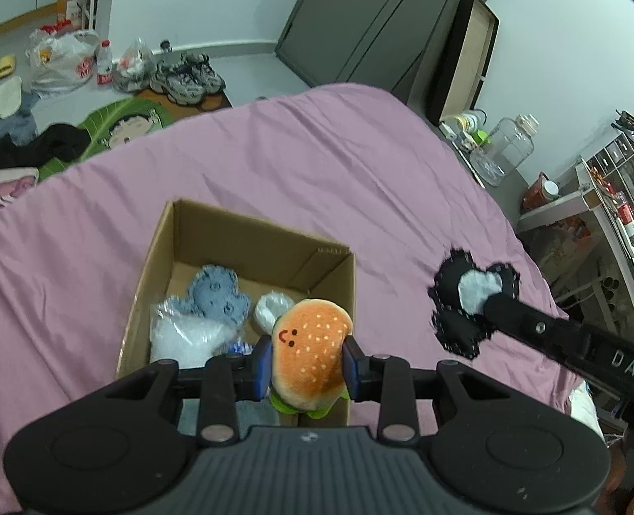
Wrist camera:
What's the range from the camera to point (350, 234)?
~37.5cm
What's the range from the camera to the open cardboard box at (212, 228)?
~23.7cm
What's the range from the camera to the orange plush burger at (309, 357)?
~13.3cm
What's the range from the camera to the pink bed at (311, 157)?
~41.8cm
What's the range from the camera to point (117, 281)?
~24.5cm
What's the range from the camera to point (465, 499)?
~3.8cm
